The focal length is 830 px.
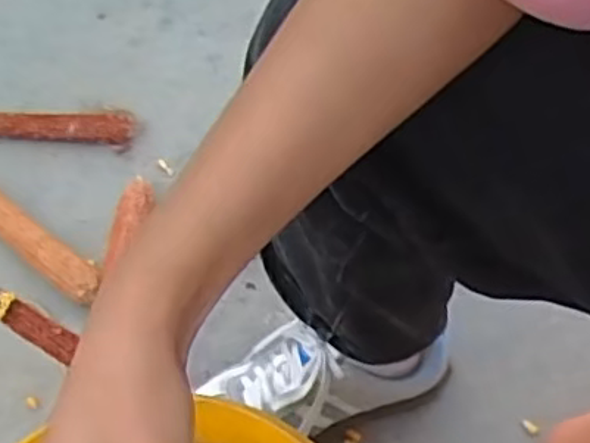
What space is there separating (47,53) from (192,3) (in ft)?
0.60

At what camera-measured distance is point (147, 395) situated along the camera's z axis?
0.28 m

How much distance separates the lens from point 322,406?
0.68 meters

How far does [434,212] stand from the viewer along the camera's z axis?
15.26 inches

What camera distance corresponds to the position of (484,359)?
76.6 cm

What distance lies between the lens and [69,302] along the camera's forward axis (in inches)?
31.87

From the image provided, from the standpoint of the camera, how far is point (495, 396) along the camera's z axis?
75.6 cm

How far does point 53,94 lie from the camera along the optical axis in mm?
936

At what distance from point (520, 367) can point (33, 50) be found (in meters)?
0.65

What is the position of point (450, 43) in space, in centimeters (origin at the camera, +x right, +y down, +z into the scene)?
(5.5, -6.3, 29.7)

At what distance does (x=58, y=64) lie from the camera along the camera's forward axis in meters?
0.97

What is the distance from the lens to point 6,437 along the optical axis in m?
0.74

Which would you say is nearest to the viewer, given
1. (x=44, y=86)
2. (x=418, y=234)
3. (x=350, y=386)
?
(x=418, y=234)

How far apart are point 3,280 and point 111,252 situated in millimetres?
122

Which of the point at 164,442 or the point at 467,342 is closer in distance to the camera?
the point at 164,442

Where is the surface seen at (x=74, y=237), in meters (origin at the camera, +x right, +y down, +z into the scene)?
(-0.229, 0.017, 0.852)

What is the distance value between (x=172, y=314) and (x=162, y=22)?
77.6cm

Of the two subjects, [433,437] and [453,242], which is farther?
[433,437]

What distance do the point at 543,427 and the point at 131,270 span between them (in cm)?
55.5

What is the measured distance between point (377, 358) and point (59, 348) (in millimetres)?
261

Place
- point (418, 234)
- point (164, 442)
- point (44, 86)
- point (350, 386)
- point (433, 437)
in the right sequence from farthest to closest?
1. point (44, 86)
2. point (433, 437)
3. point (350, 386)
4. point (418, 234)
5. point (164, 442)

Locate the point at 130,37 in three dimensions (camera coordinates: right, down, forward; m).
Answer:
(-0.197, -0.220, 0.986)

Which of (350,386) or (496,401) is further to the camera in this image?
(496,401)
